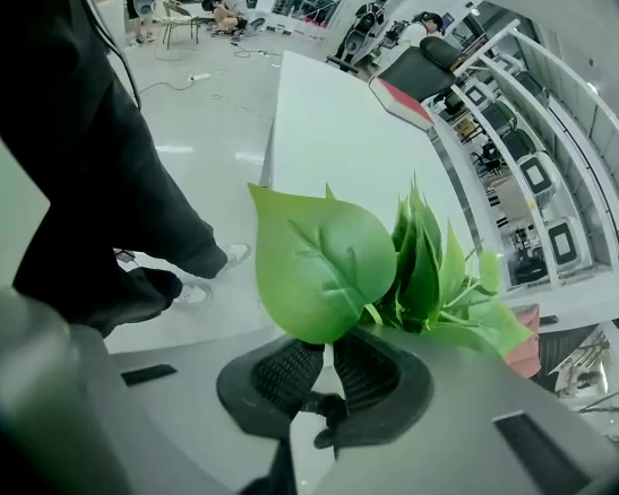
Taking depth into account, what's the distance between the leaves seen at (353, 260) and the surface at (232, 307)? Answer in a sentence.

The distance is about 90.9 cm.

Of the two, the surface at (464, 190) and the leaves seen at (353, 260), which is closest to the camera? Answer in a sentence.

That's the leaves seen at (353, 260).

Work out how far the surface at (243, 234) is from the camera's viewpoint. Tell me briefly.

About 95.3 cm.

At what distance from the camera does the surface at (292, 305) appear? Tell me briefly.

Estimated at 8.3 cm.

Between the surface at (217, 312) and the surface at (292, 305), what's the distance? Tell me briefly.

Around 90.3 cm.

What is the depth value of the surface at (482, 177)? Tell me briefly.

Close to 254.2 cm.

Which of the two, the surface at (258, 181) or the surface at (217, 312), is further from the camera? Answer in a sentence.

I think the surface at (258, 181).

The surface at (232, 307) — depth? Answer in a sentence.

I'd estimate 83.2 cm.

